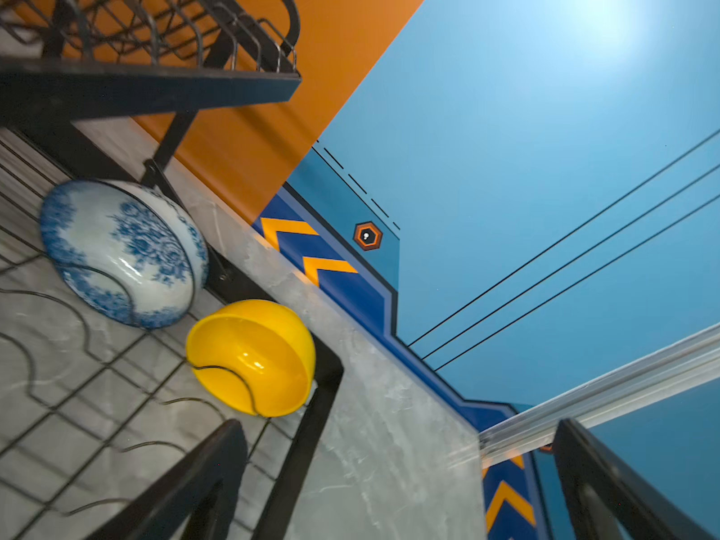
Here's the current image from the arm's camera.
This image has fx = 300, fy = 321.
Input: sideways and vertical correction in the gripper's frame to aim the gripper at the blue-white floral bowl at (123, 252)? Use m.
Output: left 0.249 m, down 0.028 m
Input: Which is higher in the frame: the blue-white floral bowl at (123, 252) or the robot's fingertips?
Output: the blue-white floral bowl at (123, 252)
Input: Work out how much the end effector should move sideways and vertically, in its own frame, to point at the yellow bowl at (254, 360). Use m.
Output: left 0.147 m, down 0.131 m
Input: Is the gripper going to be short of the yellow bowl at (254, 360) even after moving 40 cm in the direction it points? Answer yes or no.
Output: no
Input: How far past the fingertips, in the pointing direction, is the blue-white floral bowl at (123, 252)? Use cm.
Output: 18.6 cm
